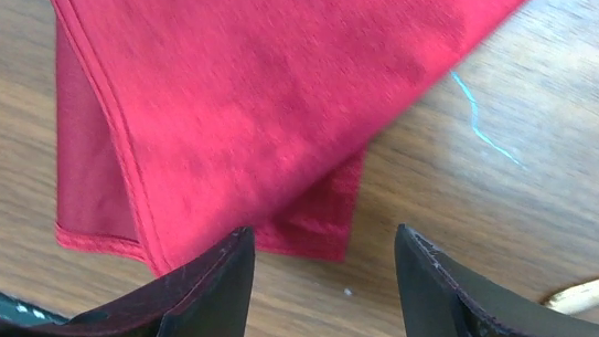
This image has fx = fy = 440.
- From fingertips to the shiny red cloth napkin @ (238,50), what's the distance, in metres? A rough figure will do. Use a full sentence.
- From the fingertips, the distance to the shiny red cloth napkin @ (238,50) comes to 0.07 m.
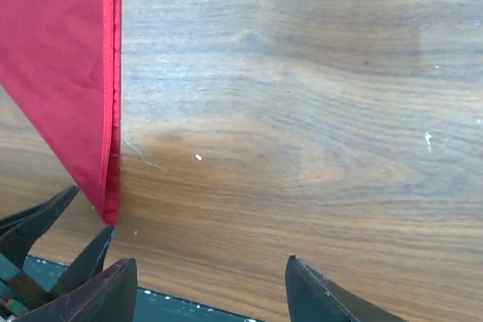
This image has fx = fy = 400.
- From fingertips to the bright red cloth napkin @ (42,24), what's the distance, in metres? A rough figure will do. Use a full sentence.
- From the fingertips, the distance to the bright red cloth napkin @ (42,24) comes to 0.27 m.
